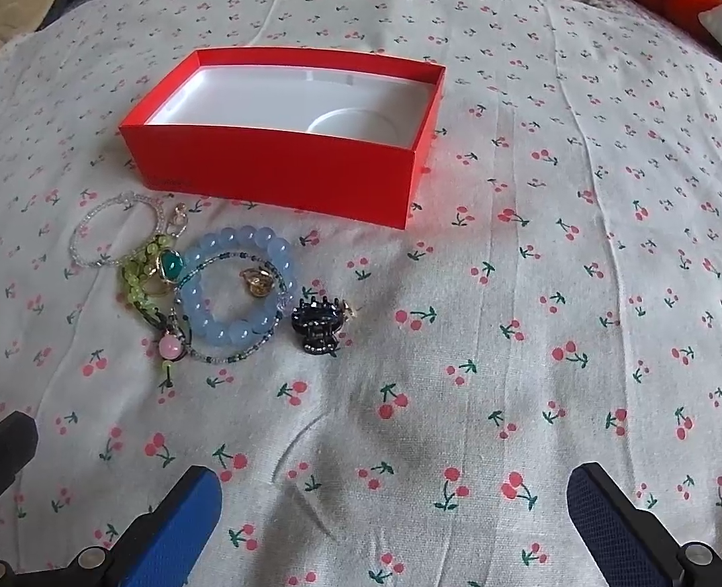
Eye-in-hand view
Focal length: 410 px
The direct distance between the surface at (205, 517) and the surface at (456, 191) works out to 21.3 centimeters.
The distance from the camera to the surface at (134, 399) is 17.2 centimeters.
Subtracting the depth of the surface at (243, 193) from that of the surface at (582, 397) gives -6.4 centimeters.
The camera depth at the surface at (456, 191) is 23.9 centimeters.
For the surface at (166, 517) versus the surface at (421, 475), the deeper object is the surface at (421, 475).
